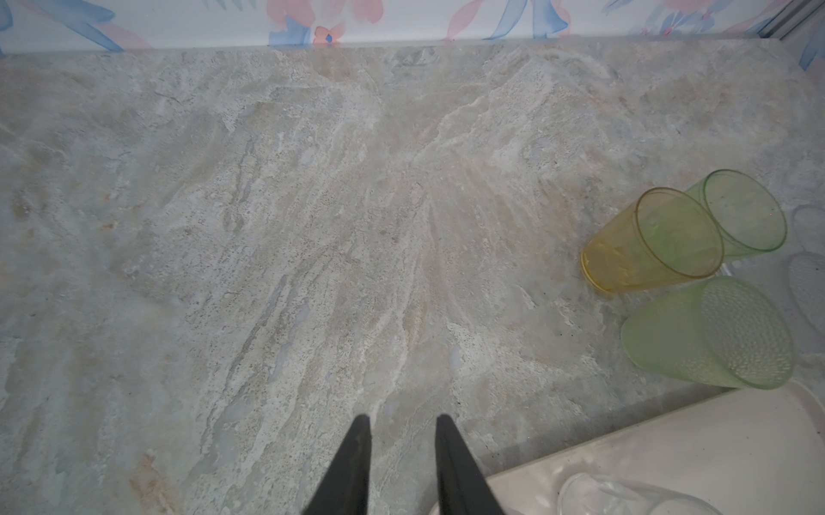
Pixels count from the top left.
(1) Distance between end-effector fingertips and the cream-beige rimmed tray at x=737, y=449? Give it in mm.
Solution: 347 mm
